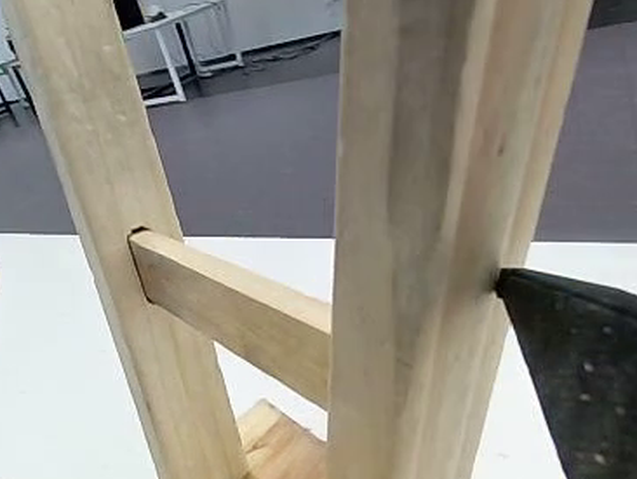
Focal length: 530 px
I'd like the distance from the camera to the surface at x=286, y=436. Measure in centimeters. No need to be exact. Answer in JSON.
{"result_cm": 25}
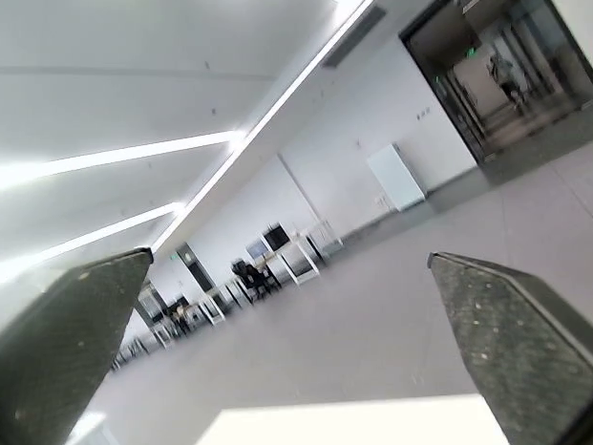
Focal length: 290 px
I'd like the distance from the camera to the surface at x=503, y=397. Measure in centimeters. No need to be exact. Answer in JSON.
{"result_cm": 7}
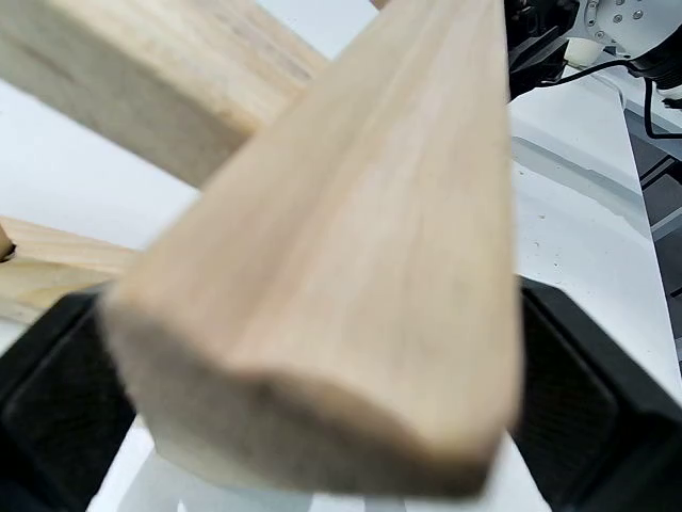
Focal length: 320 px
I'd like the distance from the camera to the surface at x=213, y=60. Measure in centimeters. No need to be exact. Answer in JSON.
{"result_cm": 7}
